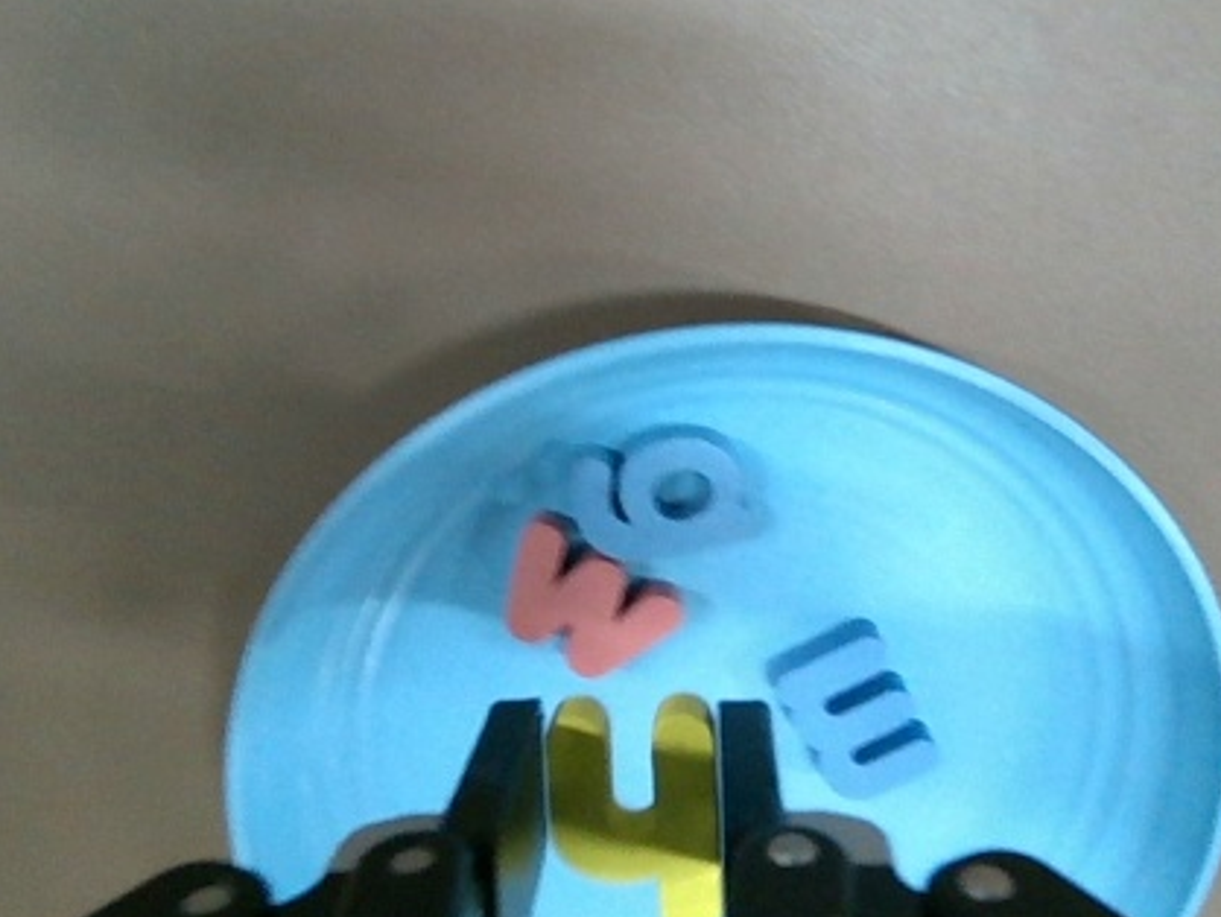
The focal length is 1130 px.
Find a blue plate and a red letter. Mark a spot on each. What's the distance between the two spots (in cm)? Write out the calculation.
Blue plate: pixel (936, 503), depth ≈ 22.4 cm
Red letter: pixel (585, 603), depth ≈ 22.0 cm
Offset in the image plane ≈ 7.1 cm
Depth offset = 22.4 - 22.0 = 0.4 cm
Straight-line distance = √(offset in the image plane² + depth offset²) = √(7.1² + 0.4²) = 7.1 cm
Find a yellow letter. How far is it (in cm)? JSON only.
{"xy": [661, 845], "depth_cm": 13.9}
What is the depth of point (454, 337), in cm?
21.5
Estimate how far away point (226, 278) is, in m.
0.210
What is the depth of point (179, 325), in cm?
21.2
